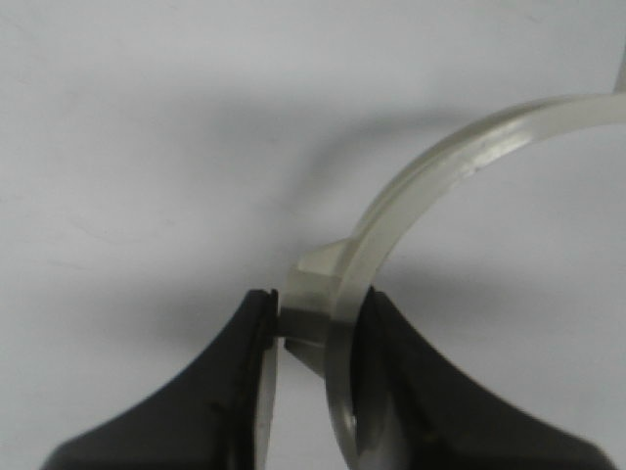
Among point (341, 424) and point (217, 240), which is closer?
point (341, 424)

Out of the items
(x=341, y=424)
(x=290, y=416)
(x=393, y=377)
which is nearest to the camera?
(x=393, y=377)

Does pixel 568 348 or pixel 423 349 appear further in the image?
pixel 568 348

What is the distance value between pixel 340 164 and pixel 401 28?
0.057m

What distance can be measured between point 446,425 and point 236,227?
13.2cm

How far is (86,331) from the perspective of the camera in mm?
184

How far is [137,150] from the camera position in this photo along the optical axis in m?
0.178

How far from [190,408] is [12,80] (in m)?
0.154

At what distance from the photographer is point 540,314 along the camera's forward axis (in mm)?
206

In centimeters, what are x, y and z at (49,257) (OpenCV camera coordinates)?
(-9.8, 1.6, 17.9)

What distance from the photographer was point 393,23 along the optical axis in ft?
0.605

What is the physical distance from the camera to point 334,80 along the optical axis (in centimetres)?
18.4

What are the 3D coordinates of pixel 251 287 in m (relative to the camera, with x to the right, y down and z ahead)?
(-0.024, 0.029, 0.189)

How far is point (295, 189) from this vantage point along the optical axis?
187 mm

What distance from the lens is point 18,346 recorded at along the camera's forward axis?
18.1cm

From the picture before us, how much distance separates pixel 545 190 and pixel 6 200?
0.684ft

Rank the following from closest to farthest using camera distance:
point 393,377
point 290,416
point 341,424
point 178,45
point 393,377
point 341,424
point 178,45
point 290,416

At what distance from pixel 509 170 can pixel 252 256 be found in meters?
0.110

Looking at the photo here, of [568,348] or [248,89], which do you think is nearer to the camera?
[248,89]

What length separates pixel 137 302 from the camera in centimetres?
18.5

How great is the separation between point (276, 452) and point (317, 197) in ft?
0.350

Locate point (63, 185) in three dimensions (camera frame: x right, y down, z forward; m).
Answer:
(-0.092, -0.010, 0.177)

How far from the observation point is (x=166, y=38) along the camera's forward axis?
17.5 centimetres
